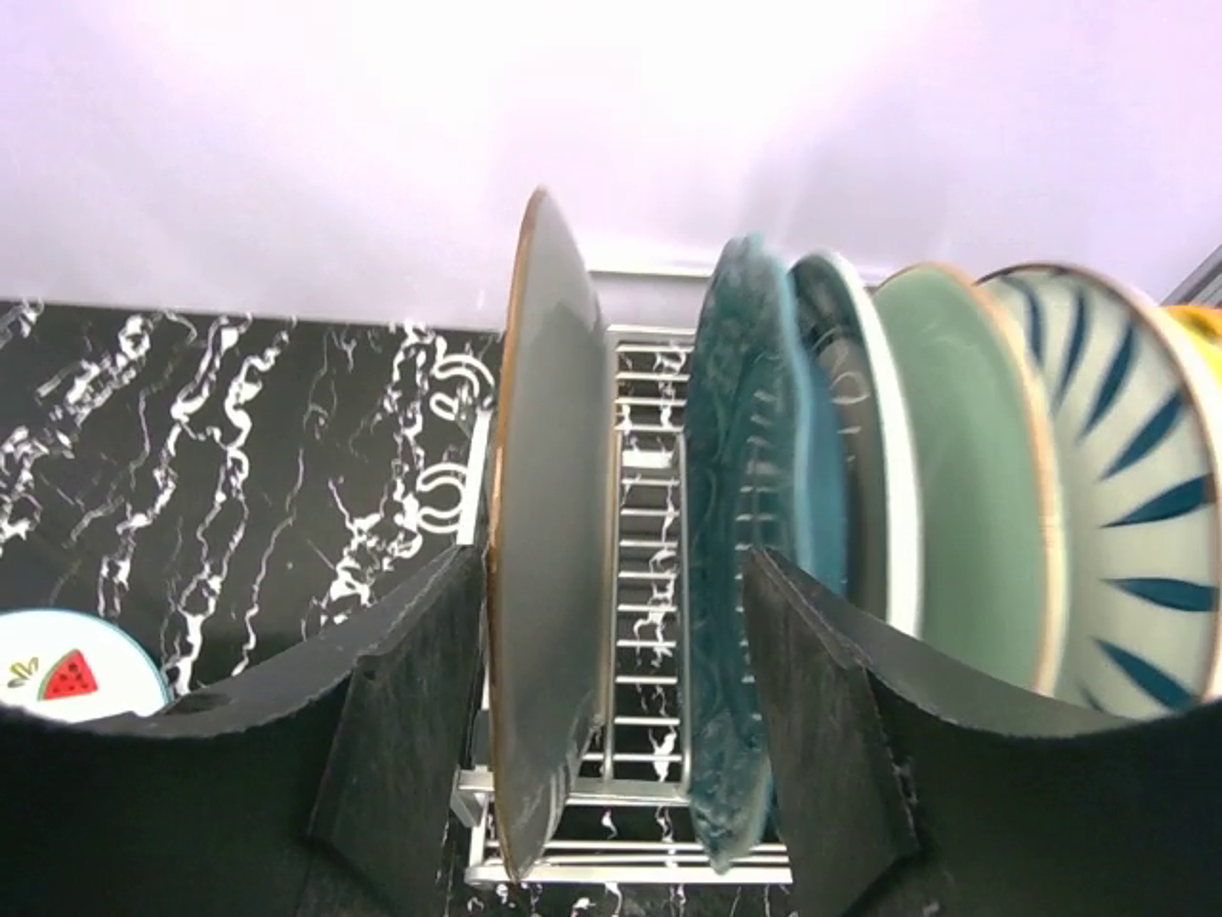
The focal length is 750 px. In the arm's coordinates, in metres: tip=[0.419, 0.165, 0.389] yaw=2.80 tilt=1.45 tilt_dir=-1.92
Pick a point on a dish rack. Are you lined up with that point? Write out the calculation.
Dish rack: at (625, 822)
Where the gripper would land if it went straight down: (600, 668)
Offset right in the picture ~ 0.024 m
Offset up in the picture ~ 0.002 m
Picture right, in the arm's axes = (cos(yaw), sin(yaw)) = (cos(2.80), sin(2.80)) = (-0.942, 0.335)
Picture up, in the arm's axes = (-sin(yaw), cos(yaw)) = (-0.335, -0.942)
Move = offset right * picture right + offset up * picture up = 0.024 * (-0.942, 0.335) + 0.002 * (-0.335, -0.942) = (-0.023, 0.006) m
New position = tip + move = (0.419, 0.165) + (-0.023, 0.006) = (0.396, 0.171) m
Distance to move = sqrt((-0.023)**2 + 0.006**2) = 0.024 m
Lined up (within 0.02 m)? 0.024 >= 0.02, so no
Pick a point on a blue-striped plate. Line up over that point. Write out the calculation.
Blue-striped plate: at (1135, 402)
Where the gripper would land if it went straight down: (600, 668)
Offset right in the picture ~ 0.145 m
Offset up in the picture ~ 0.060 m
Picture right, in the arm's axes = (cos(yaw), sin(yaw)) = (cos(2.80), sin(2.80)) = (-0.942, 0.335)
Picture up, in the arm's axes = (-sin(yaw), cos(yaw)) = (-0.335, -0.942)
Move = offset right * picture right + offset up * picture up = 0.145 * (-0.942, 0.335) + 0.060 * (-0.335, -0.942) = (-0.157, -0.008) m
New position = tip + move = (0.419, 0.165) + (-0.157, -0.008) = (0.262, 0.157) m
Distance to move = sqrt((-0.157)**2 + (-0.008)**2) = 0.157 m
Lined up already (within 0.02 m)? 0.157 >= 0.02, so no
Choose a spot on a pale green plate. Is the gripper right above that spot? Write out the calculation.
Pale green plate: at (978, 402)
Where the gripper would land if it went straight down: (600, 668)
Offset right in the picture ~ 0.100 m
Offset up in the picture ~ 0.058 m
Picture right, in the arm's axes = (cos(yaw), sin(yaw)) = (cos(2.80), sin(2.80)) = (-0.942, 0.335)
Picture up, in the arm's axes = (-sin(yaw), cos(yaw)) = (-0.335, -0.942)
Move = offset right * picture right + offset up * picture up = 0.100 * (-0.942, 0.335) + 0.058 * (-0.335, -0.942) = (-0.114, -0.021) m
New position = tip + move = (0.419, 0.165) + (-0.114, -0.021) = (0.305, 0.144) m
Distance to move = sqrt((-0.114)**2 + (-0.021)**2) = 0.116 m
Lined up (within 0.02 m)? 0.116 >= 0.02, so no
